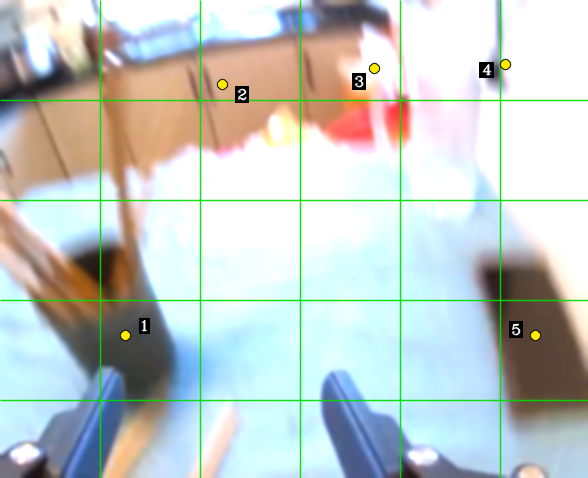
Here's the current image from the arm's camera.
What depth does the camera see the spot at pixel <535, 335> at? ~10.4 inches
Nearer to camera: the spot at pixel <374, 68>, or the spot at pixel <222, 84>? the spot at pixel <374, 68>
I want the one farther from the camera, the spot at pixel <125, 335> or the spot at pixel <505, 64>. the spot at pixel <505, 64>
